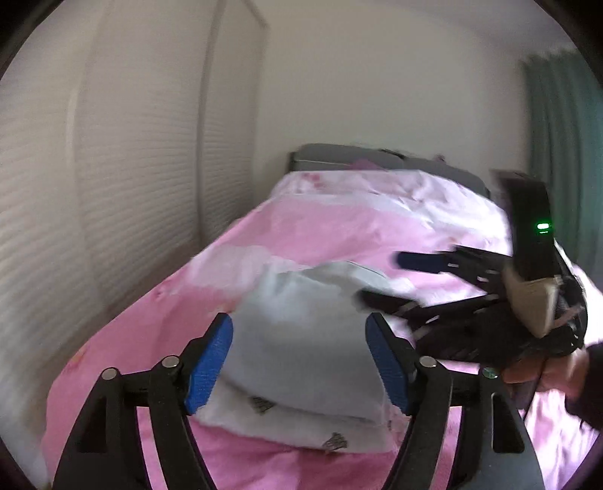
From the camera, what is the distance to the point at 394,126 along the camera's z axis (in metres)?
1.726

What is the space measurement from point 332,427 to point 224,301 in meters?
0.257

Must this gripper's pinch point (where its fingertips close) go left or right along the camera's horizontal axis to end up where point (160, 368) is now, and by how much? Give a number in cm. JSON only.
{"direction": "left", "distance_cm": 4.9}

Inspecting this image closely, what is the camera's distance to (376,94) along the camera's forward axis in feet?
5.347

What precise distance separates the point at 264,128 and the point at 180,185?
1165mm

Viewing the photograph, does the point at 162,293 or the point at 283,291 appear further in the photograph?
the point at 162,293

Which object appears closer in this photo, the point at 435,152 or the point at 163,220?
the point at 163,220

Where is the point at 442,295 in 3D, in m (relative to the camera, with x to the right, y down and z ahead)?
(0.268, 0.072, 0.366)

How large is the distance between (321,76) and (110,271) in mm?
2155

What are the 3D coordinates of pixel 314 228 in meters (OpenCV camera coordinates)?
(0.038, -0.065, 0.545)

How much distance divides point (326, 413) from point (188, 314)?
0.809 feet

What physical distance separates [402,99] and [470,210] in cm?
164.0

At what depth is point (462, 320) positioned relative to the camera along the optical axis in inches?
4.07

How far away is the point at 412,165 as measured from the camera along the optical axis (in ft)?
5.571

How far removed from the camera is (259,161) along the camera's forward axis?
2.019 metres

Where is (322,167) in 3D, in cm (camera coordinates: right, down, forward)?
(18.9, -67.7, 167.6)

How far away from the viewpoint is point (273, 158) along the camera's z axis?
1996 millimetres

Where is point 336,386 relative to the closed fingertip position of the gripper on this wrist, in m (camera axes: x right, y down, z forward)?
(0.029, 0.062, 0.022)

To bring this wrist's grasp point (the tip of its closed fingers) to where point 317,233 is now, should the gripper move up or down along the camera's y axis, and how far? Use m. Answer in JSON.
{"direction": "up", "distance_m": 0.087}

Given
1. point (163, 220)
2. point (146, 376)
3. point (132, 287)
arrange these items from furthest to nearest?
point (163, 220) > point (132, 287) > point (146, 376)

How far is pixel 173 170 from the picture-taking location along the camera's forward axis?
1011mm

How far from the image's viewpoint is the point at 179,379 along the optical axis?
65mm

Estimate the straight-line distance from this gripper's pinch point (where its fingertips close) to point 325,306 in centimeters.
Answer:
9.9

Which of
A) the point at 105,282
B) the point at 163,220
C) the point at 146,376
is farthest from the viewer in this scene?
the point at 163,220

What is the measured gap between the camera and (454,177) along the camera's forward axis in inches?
63.58

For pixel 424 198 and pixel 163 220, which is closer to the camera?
pixel 424 198

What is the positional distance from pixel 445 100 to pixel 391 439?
2527 millimetres
